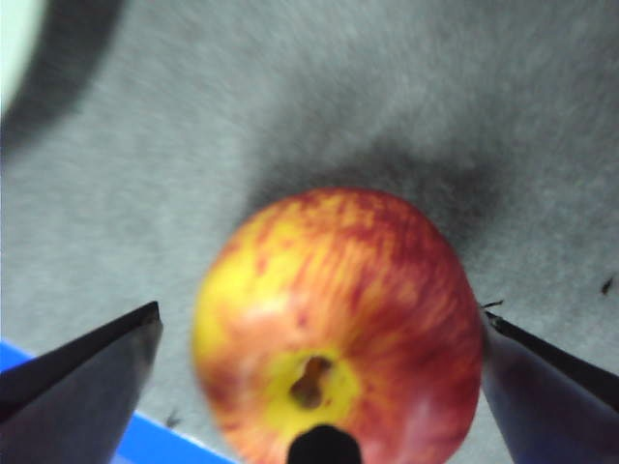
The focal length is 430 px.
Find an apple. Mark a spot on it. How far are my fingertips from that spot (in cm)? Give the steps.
Where the fingertips would meet: at (316, 314), depth: about 13.4 cm
Apple: at (359, 262), depth: about 9.5 cm
Forward = object depth - fingertip depth = 9.5 - 13.4 = -3.9 cm
Right of the fingertips: about 0.9 cm
Down from the fingertips: about -1.9 cm
Total distance = sqrt(forward^2 + right^2 + down^2) = sqrt((-3.9)^2 + 0.9^2 + (-1.9)^2) = 4.4 cm
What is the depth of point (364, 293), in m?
0.093
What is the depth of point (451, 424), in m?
0.097
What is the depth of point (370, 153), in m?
0.140
